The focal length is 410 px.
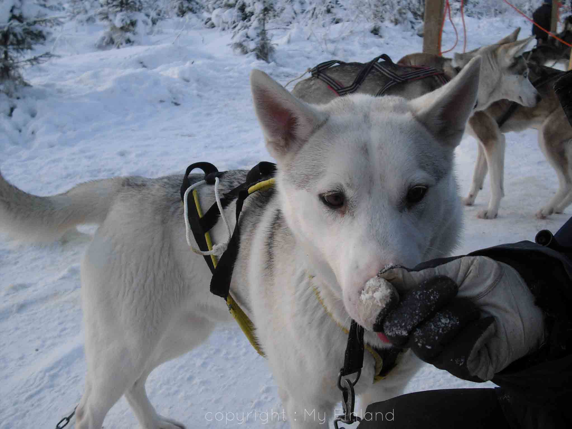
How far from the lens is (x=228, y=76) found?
1009 cm

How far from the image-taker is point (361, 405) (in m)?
2.09

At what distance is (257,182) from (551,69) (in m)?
5.01

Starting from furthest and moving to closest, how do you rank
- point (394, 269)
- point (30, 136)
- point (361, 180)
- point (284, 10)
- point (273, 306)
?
1. point (284, 10)
2. point (30, 136)
3. point (273, 306)
4. point (361, 180)
5. point (394, 269)

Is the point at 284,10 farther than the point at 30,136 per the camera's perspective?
Yes

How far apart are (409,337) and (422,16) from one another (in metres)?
17.2

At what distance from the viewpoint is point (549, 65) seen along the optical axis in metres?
8.14

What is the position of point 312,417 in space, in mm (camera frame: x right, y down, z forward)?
(110, 844, 1700)

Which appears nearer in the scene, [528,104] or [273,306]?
[273,306]

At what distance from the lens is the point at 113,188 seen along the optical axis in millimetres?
2359

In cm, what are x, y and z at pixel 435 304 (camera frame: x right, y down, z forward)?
(39, 23, 106)

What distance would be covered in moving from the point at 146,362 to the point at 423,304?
5.35 feet

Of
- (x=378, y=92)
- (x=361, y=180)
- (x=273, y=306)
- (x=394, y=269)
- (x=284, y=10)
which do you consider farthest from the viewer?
(x=284, y=10)

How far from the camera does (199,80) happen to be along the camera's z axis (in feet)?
31.2

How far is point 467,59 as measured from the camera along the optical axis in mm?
4723

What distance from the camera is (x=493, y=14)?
753 inches

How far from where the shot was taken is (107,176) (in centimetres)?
553

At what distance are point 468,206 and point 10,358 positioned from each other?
194 inches

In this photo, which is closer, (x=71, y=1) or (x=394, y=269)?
(x=394, y=269)

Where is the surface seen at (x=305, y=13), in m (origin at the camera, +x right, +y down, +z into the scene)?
(0.68, -7.03, 14.27)

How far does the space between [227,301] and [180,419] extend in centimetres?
105

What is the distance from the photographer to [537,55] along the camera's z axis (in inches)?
295

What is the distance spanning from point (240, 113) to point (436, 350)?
7.78m
